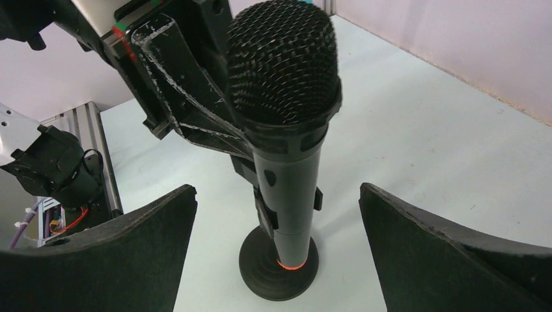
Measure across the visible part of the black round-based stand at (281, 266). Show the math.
Real size ≈ 10.9 cm
Endpoints: (239, 258), (316, 274)
Apparent size = √((316 − 239)² + (274 − 258)²) = 79 px
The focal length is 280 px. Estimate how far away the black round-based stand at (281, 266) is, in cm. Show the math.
Depth = focal length × real size / apparent size = 280 × 10.9 / 79 = 38.6 cm
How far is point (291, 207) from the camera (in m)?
0.164
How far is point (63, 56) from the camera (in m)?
0.613
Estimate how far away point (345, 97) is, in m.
0.596
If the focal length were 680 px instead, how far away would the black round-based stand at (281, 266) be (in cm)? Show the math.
Depth = focal length × real size / apparent size = 680 × 10.9 / 79 = 93.8 cm
